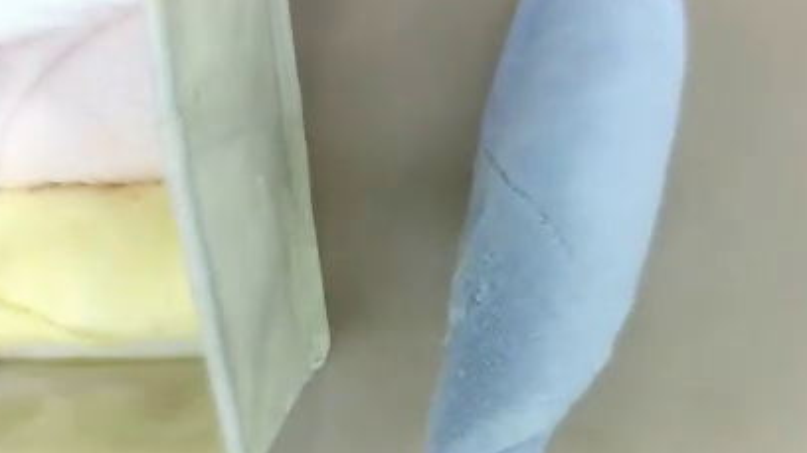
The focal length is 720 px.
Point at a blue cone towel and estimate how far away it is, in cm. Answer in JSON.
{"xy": [558, 236], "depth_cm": 21.8}
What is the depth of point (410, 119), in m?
0.331
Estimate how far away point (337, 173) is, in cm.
34.1
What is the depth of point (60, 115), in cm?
25.7
